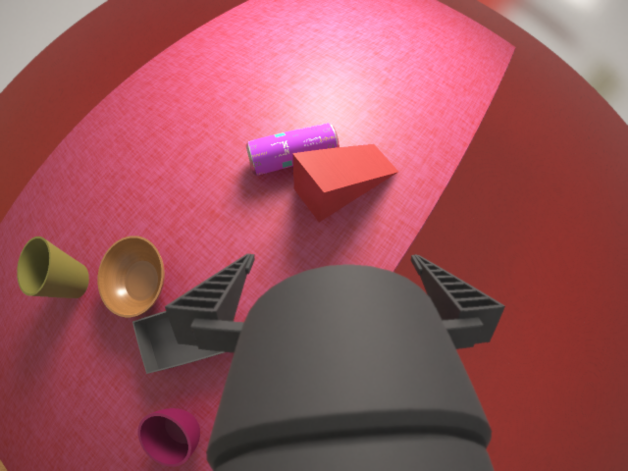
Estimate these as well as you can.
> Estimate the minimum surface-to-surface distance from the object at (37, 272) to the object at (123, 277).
~48 millimetres
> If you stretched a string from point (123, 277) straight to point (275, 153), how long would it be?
~294 millimetres
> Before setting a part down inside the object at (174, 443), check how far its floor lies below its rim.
~59 millimetres
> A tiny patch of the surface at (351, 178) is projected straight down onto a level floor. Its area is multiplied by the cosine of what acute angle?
~31 deg
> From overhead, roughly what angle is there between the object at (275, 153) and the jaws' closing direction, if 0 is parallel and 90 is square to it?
~18 deg
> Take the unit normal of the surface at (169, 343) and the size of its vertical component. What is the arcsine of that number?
~90 deg
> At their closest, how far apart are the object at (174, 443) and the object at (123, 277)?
~126 millimetres
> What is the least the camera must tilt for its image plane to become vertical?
~71 deg
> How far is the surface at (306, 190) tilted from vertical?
~0 deg
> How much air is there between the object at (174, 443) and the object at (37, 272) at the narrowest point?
~213 millimetres
